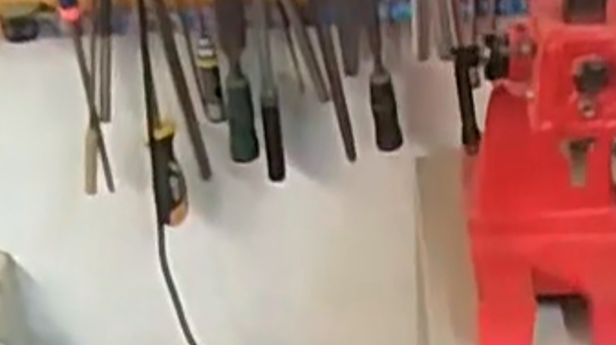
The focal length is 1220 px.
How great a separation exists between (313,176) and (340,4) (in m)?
0.202

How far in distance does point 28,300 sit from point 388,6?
0.526 m

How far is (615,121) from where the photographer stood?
2.745 ft

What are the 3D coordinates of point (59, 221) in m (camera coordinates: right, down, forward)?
(-0.255, 0.051, 1.242)

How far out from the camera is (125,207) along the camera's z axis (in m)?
1.216

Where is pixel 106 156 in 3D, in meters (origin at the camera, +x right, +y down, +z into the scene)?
(-0.195, -0.016, 1.179)

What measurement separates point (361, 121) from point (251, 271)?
9.45 inches

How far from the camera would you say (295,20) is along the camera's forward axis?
106.9cm

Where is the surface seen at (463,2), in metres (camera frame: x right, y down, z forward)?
(0.140, -0.153, 1.116)

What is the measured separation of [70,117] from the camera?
1.159 metres

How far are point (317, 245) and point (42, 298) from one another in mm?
307

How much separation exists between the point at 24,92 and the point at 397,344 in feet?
1.777

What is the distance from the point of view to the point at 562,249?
0.977m

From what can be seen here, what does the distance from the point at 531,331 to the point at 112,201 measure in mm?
447

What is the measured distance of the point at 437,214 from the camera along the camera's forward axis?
3.936 feet

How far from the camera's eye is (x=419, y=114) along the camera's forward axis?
1.189 m

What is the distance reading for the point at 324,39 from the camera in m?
1.087

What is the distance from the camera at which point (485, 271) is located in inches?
38.97
